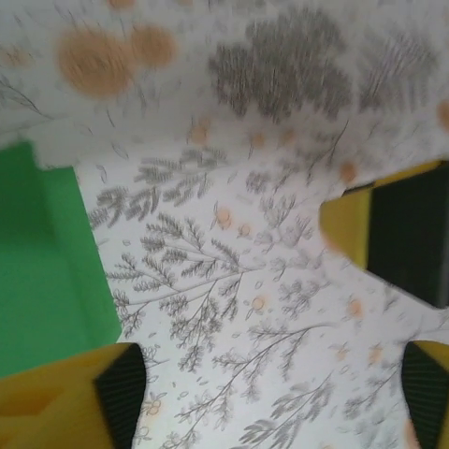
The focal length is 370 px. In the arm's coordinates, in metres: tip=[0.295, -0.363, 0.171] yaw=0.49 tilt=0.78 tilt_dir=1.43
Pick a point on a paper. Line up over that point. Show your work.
Paper: pixel (21, 262)
Going straight down, the gripper lands at: (146, 313)
Error right in the image ≈ -0.069 m
Error up in the image ≈ 0.031 m
Image right, in the arm's axes = (cos(yaw), sin(yaw)) = (cos(0.49), sin(0.49)) = (0.882, 0.471)
Image up, in the arm's axes = (-sin(yaw), cos(yaw)) = (-0.471, 0.882)
Move = error right × image right + error up × image up = -0.069 × (0.882, 0.471) + 0.031 × (-0.471, 0.882) = (-0.075, -0.005) m
New position = tip + move = (0.295, -0.363) + (-0.075, -0.005) = (0.220, -0.368) m
Length of the move = √((-0.075)² + (-0.005)²) = 0.075 m
Lined up before moving (within 0.02 m)? 0.075 ≥ 0.02, so no
